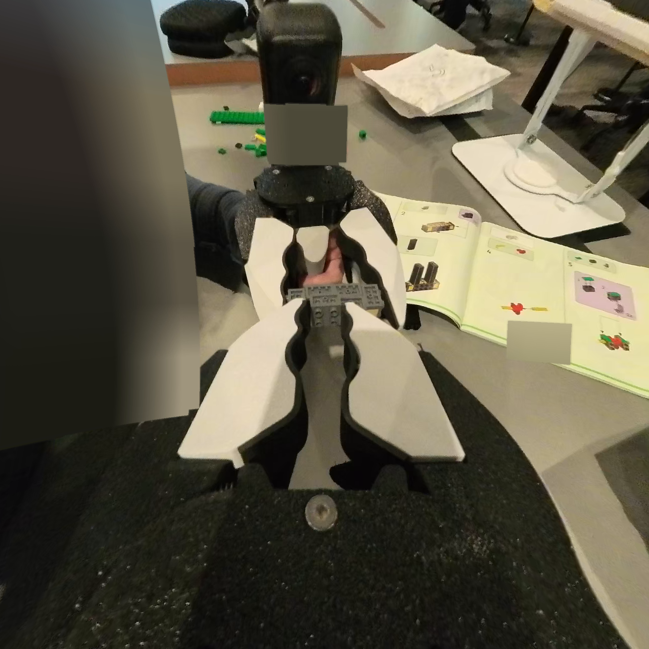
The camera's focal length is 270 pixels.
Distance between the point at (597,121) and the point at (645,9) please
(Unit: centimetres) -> 263.0 centimetres
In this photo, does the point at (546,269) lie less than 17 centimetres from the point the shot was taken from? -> No
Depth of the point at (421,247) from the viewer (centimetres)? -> 32.0 centimetres
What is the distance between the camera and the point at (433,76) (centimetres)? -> 46.2 centimetres
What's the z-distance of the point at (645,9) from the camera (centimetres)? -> 25.5 centimetres
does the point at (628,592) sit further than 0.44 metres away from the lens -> No
